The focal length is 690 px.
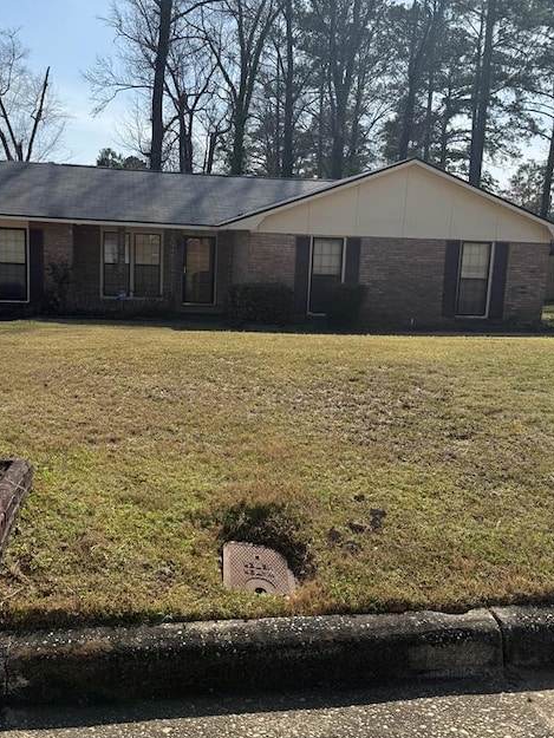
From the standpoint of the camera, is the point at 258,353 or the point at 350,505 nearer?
the point at 350,505

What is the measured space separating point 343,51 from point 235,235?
67.0ft

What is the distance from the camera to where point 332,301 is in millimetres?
16443

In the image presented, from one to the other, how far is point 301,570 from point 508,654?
1054 mm

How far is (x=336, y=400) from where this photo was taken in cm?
625

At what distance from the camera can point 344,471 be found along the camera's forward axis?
4.73 metres

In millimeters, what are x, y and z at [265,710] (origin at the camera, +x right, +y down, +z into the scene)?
(-50, 1378, 2808)

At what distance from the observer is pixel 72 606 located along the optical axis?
3.04 m

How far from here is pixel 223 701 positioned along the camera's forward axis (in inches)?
112

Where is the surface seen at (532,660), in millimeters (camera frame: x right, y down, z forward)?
(1151, 1320, 3214)

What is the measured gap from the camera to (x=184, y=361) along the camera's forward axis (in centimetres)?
747

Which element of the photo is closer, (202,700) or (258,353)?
(202,700)

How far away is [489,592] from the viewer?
3.43m

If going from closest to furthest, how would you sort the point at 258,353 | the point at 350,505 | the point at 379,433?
1. the point at 350,505
2. the point at 379,433
3. the point at 258,353

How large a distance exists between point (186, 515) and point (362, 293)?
42.8 feet

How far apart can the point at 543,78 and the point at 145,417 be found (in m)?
33.5

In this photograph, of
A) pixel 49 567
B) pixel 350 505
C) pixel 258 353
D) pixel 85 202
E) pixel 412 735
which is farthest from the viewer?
pixel 85 202

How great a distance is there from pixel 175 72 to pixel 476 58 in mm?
14782

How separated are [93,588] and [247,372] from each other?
4.08 meters

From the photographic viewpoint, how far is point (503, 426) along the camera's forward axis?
572cm

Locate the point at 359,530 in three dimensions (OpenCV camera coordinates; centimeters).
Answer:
(47, 92, 397)

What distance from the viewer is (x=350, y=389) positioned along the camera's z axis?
21.6ft
